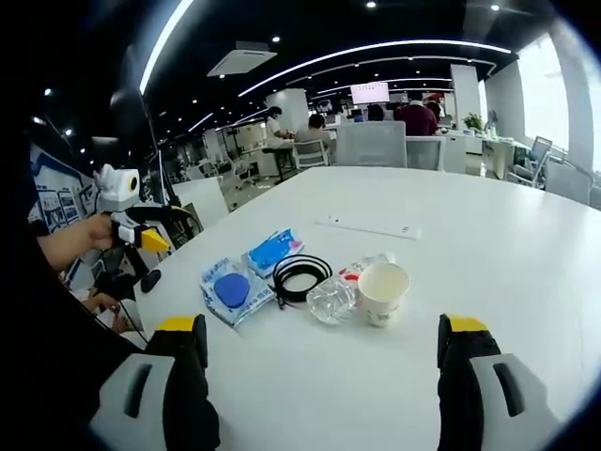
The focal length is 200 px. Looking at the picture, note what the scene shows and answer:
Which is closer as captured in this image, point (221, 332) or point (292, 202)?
point (221, 332)

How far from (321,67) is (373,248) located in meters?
5.354

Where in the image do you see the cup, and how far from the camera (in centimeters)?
(383, 292), 25.1 centimeters

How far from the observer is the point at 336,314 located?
0.313 meters

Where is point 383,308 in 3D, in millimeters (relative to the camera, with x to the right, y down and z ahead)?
(89, 107, 240)

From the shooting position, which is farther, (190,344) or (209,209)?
(209,209)

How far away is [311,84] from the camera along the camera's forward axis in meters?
4.669

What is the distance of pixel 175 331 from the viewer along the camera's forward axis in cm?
6.6

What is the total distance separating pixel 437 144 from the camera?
1.068 meters

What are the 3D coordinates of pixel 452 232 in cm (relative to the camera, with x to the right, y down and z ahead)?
(35.5, 1.1, 43.6)

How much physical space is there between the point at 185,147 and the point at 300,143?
436.0 cm

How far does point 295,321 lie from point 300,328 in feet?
0.057

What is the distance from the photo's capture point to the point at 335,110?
348.7 cm

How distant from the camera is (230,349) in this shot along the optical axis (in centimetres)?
28.0

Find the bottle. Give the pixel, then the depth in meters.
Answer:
[333, 299], 0.304 meters

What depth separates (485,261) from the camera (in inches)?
12.62

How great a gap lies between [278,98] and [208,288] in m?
5.675

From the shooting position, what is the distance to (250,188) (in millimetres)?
3810

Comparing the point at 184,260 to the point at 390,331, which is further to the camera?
the point at 184,260
